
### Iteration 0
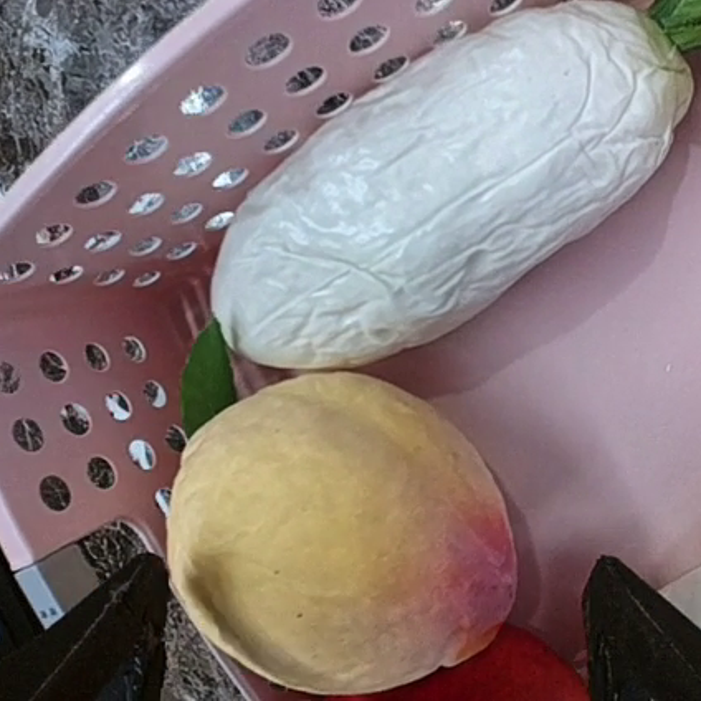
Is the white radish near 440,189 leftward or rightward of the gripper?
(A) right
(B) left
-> (A) right
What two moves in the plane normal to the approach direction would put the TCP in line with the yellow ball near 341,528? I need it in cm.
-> left: 0.6 cm, then up: 1.3 cm

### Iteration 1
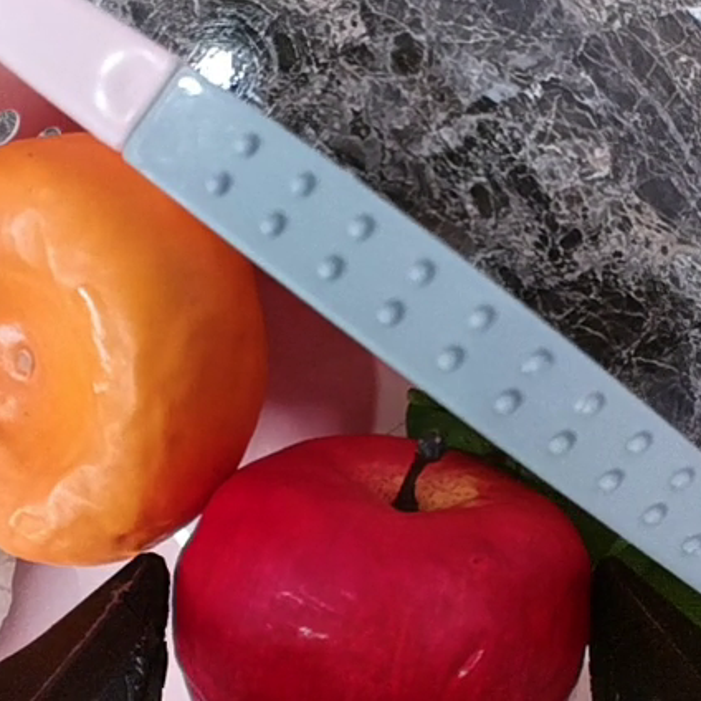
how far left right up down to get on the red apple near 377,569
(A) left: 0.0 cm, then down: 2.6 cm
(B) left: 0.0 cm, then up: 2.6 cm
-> (B) left: 0.0 cm, then up: 2.6 cm
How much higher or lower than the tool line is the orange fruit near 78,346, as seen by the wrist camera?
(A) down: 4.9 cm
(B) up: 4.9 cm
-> (B) up: 4.9 cm

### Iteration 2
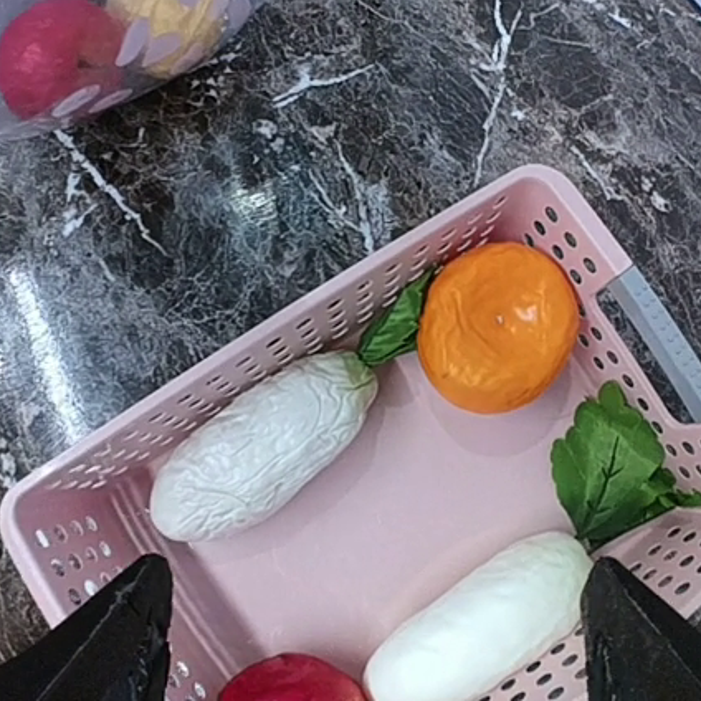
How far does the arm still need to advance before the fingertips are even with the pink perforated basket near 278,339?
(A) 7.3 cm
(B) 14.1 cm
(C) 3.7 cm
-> (B) 14.1 cm
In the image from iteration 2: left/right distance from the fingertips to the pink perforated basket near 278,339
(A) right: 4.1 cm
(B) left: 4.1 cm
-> (B) left: 4.1 cm
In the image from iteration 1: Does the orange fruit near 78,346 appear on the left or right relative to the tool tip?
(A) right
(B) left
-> (B) left
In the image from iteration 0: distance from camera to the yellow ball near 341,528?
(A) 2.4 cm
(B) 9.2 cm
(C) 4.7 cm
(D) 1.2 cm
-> (B) 9.2 cm
